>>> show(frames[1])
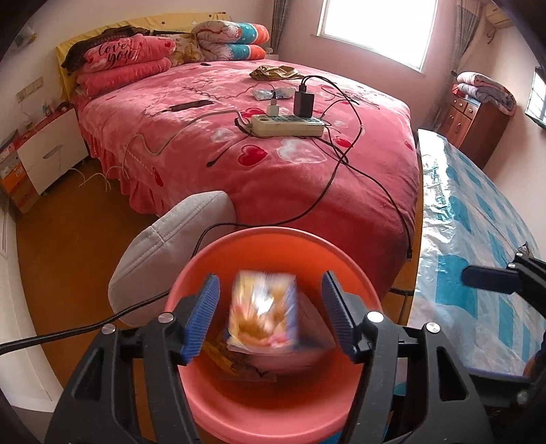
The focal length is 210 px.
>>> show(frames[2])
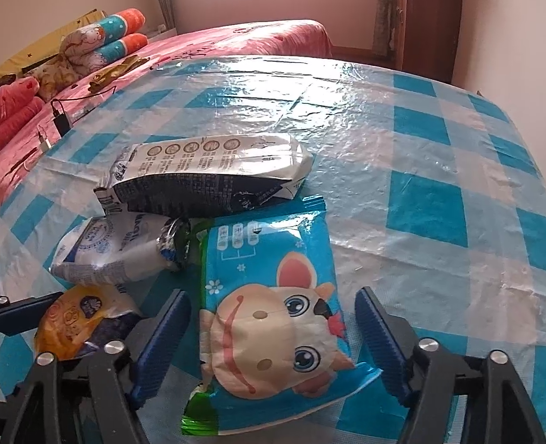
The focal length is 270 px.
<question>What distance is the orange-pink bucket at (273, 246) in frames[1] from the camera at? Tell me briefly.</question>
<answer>About 9.2 inches from the camera.</answer>
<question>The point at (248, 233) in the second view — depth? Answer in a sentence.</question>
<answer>The point at (248, 233) in the second view sits about 4.8 inches away.</answer>
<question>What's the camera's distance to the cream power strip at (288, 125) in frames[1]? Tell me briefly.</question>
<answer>16.5 inches from the camera.</answer>
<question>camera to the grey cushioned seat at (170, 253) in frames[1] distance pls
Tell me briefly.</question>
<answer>Estimated at 9.9 inches.</answer>
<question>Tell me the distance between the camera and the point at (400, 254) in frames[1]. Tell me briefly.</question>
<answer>Its depth is about 11.5 inches.</answer>
